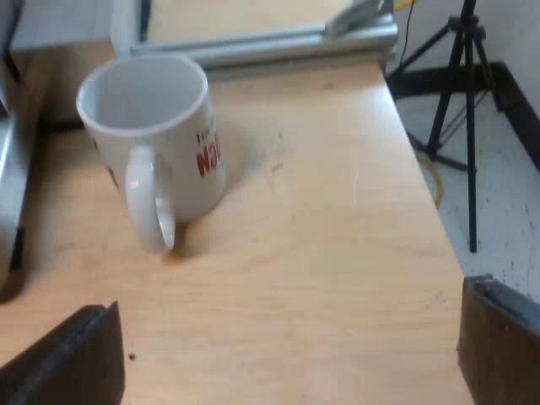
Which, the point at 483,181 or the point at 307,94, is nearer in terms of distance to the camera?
the point at 307,94

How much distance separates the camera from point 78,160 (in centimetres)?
41.7

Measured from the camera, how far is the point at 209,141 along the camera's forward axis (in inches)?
13.14

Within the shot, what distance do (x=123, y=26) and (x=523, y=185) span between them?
3.830 ft

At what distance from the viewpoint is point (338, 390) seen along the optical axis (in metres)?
0.29

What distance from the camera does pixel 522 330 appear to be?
0.279 feet

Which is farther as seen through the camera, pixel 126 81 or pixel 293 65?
pixel 293 65

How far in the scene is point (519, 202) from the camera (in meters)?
1.29

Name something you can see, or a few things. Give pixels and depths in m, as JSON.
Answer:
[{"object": "black tripod", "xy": [471, 110], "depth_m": 1.104}, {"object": "white mug", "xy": [156, 143], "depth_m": 0.303}]

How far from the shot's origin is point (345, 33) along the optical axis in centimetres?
45.8

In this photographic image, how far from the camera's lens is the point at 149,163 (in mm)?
300

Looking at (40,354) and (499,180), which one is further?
(499,180)

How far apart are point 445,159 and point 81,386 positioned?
1.30m

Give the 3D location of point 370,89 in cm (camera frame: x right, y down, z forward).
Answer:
(8.2, -10.8, 45.5)

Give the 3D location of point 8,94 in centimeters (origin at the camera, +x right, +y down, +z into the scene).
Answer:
(-19.9, -8.7, 38.5)

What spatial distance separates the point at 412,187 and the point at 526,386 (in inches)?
12.04

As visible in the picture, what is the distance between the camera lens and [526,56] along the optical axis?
134.6 cm

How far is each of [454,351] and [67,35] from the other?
0.35m
